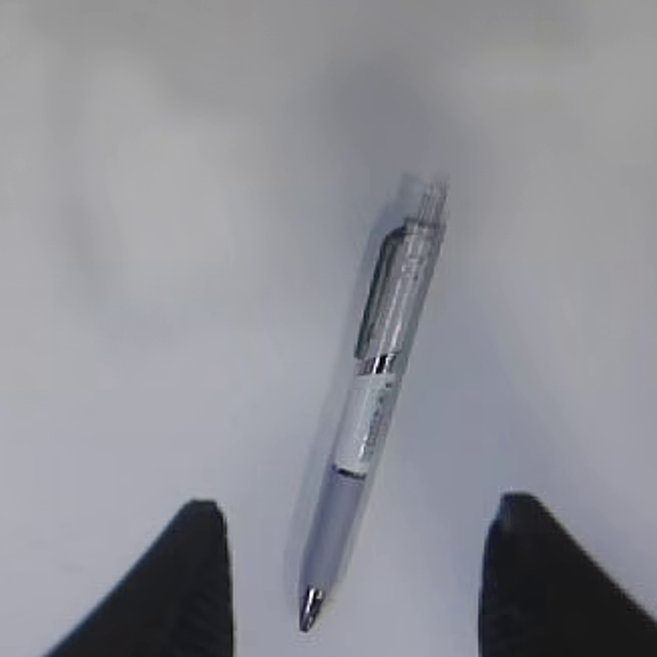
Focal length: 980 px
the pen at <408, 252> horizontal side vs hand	Right.
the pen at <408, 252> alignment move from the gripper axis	2.3 cm to the right and 3.6 cm down.
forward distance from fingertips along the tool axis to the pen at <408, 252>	19.1 cm.
